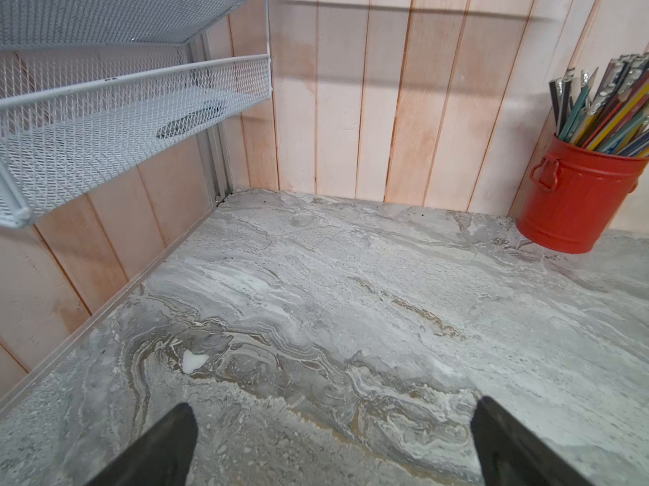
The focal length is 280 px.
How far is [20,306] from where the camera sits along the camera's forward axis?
0.853ft

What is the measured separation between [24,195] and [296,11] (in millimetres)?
377

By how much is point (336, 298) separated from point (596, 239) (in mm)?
335

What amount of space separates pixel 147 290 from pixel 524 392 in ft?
1.141

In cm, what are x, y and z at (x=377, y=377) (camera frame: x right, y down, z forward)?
(4.2, 9.9, 21.7)

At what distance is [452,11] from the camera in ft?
1.157

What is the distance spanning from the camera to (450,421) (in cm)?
19.1

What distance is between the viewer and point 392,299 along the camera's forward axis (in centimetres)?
28.3

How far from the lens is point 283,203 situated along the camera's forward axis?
442 millimetres

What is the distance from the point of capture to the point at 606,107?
271 mm

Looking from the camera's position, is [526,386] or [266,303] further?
[266,303]

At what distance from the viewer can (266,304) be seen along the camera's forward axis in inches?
10.89

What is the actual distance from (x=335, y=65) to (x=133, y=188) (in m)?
0.306

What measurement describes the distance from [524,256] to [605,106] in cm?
15.9

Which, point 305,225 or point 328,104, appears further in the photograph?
point 328,104

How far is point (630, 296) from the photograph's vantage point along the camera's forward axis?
288mm

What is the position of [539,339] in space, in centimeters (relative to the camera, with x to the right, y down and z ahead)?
(19.3, 8.1, 24.5)

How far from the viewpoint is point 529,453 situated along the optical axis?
6.5 centimetres

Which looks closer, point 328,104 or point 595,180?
point 595,180

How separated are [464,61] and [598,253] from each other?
0.287 meters

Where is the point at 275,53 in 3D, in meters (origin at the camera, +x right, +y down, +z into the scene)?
(-0.068, -0.250, 0.412)

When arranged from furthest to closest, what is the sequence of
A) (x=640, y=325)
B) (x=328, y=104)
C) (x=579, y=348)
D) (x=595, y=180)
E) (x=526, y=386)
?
(x=328, y=104), (x=595, y=180), (x=640, y=325), (x=579, y=348), (x=526, y=386)

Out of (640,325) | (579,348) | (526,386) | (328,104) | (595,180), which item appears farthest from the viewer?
(328,104)
